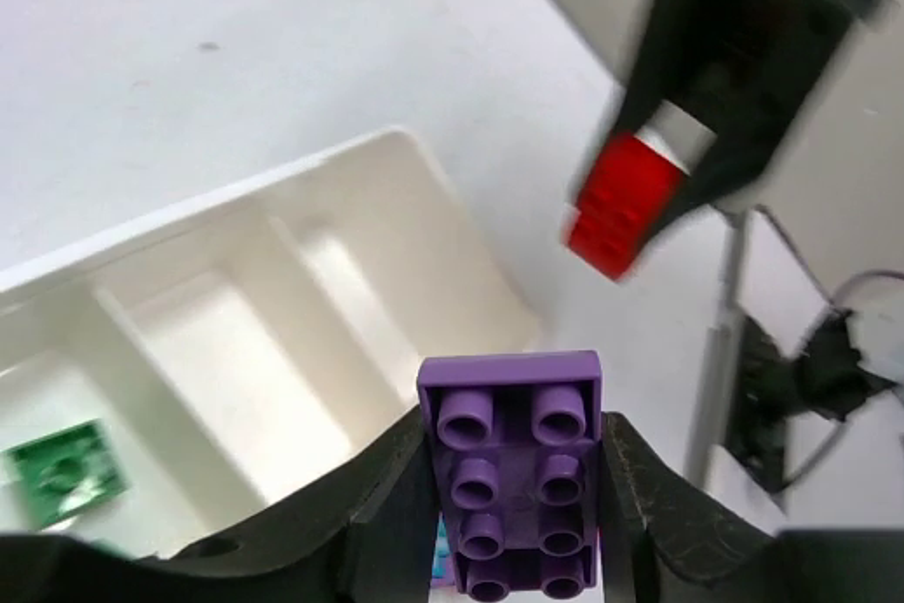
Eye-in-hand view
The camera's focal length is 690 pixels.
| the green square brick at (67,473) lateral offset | Left: 18.5 centimeters |
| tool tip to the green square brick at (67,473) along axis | 4.9 centimeters |
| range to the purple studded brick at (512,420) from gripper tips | 2.0 centimeters |
